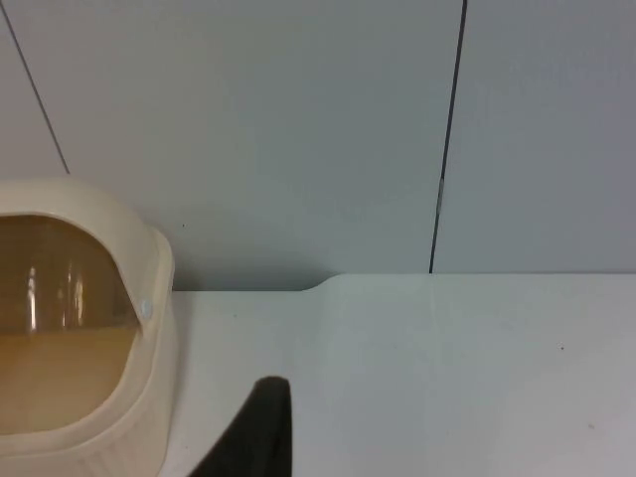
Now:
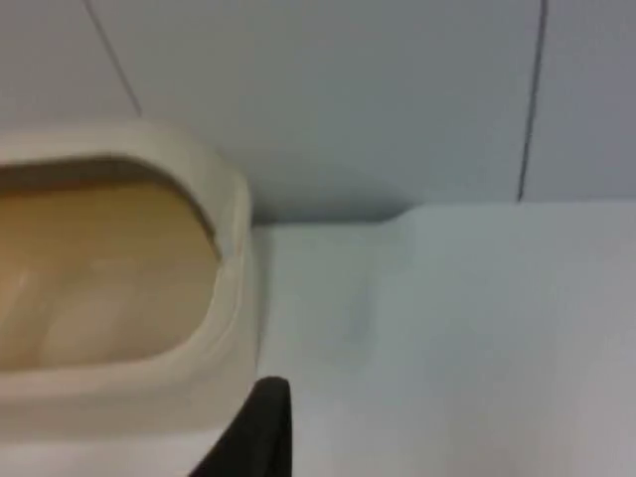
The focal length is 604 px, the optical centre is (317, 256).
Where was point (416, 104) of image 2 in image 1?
[338, 179]
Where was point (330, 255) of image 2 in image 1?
[252, 321]
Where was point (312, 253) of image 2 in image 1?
[234, 319]
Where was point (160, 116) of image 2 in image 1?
[84, 178]
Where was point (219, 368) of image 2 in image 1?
[129, 436]
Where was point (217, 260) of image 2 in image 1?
[134, 326]
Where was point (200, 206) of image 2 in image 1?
[119, 267]
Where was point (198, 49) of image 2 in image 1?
[127, 116]
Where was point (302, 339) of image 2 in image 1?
[220, 406]
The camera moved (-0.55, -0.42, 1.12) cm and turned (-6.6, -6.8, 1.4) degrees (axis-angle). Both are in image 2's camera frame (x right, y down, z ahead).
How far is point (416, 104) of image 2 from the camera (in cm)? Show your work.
In image 1: (338, 179)
Lens distortion: small
Corrected for the turn = (338, 179) rotated by (6.6, 6.8, -1.4) degrees = (409, 104)
Parallax in x = 409 - 416 = -7 px, too small to triangulate
Depth by eye: about 59.4 cm
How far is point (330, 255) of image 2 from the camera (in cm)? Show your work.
In image 1: (252, 321)
Lens distortion: small
Corrected for the turn = (252, 321) rotated by (6.6, 6.8, -1.4) degrees = (325, 252)
Parallax in x = 325 - 330 = -5 px, too small to triangulate
Depth by eye: about 67.9 cm
